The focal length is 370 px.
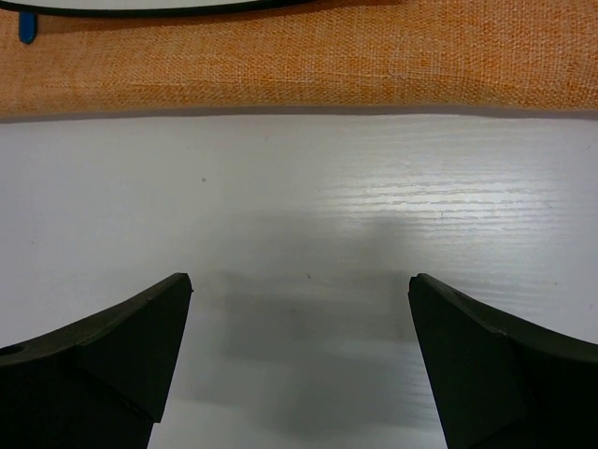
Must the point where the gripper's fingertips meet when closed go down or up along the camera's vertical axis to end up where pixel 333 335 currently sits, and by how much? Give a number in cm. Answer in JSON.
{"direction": "down", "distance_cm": 3.2}

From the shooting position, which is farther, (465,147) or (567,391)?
(465,147)

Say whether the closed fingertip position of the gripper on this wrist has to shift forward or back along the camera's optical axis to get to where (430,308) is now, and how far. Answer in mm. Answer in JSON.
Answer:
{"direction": "back", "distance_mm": 23}

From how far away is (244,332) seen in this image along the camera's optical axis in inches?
7.65

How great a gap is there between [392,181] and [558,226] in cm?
7.7

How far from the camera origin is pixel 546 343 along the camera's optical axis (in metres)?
0.08

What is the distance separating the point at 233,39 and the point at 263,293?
0.13m

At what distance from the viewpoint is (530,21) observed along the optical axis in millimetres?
152

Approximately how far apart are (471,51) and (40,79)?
0.22 m

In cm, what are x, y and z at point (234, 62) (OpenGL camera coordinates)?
(-3.3, 7.9, -17.3)

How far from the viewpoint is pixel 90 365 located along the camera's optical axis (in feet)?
0.26

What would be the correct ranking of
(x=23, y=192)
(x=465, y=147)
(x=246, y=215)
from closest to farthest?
1. (x=465, y=147)
2. (x=246, y=215)
3. (x=23, y=192)

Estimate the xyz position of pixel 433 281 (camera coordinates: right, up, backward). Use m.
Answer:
(0.046, -0.019, -0.133)

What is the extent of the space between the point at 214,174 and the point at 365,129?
8.4 cm

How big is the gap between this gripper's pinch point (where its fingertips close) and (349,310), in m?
0.05

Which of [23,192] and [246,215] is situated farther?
[23,192]

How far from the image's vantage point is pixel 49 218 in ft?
0.72

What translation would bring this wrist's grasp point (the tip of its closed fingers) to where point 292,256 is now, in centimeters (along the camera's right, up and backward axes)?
(-0.4, 0.7, -4.1)

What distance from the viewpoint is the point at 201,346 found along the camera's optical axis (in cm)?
19.9

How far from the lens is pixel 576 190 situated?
165 mm

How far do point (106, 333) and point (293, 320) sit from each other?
113 millimetres

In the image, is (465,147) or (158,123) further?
(158,123)

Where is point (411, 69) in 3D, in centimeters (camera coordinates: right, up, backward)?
(4.5, 6.8, -15.7)

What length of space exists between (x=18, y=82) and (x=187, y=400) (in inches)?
7.92

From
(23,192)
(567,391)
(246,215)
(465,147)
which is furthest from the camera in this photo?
(23,192)

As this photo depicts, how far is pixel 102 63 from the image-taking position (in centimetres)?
19.0

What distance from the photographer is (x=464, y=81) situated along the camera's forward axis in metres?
0.15
